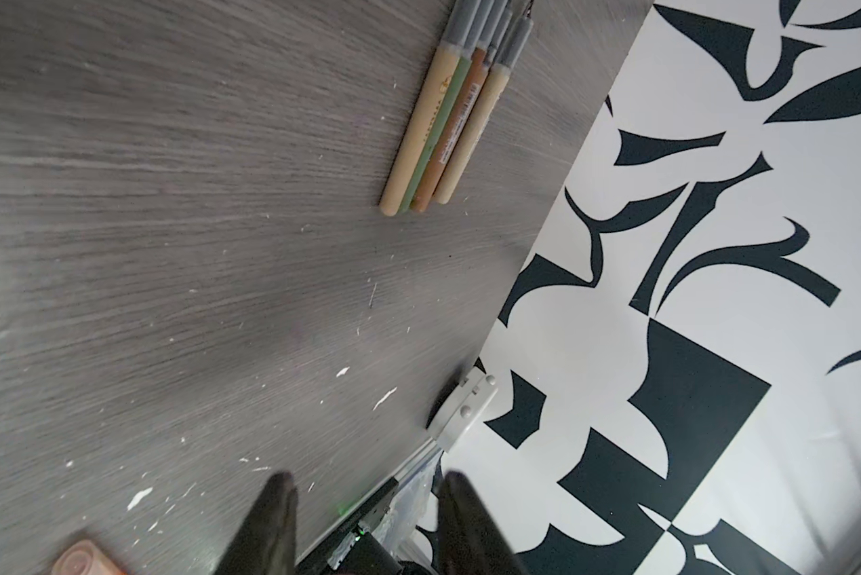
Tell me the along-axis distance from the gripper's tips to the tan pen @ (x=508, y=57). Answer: 8.4 inches
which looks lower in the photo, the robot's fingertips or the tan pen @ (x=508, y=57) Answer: the robot's fingertips
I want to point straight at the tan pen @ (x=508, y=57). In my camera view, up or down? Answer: up
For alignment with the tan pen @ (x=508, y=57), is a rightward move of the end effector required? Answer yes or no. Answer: yes
